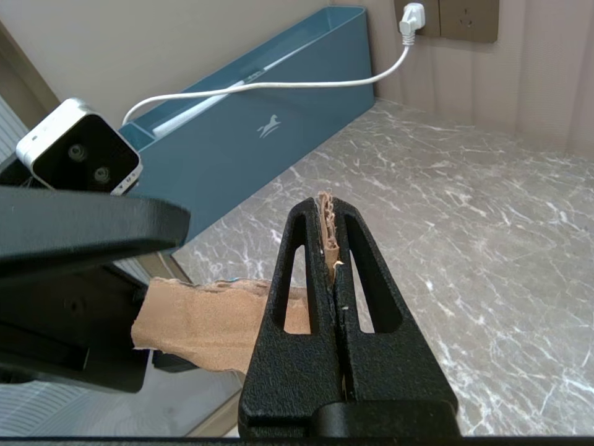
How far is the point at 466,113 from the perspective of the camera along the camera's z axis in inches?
26.82

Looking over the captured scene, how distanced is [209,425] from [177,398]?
7.34 inches

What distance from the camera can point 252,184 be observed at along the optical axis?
2.293 ft

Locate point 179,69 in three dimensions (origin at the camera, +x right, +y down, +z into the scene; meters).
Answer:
(-0.200, -0.259, 0.673)

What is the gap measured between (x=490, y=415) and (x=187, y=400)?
1.008 metres

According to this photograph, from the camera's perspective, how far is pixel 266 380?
0.072m

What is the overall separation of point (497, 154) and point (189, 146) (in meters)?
0.466

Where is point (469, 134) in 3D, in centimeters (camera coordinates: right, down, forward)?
(28.6, -14.7, 66.9)

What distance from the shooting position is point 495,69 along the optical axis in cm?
58.6

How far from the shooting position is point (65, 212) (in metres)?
0.094

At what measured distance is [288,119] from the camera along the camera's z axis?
27.22 inches

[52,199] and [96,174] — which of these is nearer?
[52,199]

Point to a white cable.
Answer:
(288, 85)

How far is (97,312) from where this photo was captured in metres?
0.164

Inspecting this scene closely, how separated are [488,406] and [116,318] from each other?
0.346 m

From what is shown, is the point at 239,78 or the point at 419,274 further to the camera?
the point at 239,78

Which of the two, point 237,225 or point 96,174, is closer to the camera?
point 96,174

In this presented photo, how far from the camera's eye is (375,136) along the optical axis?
2.425ft
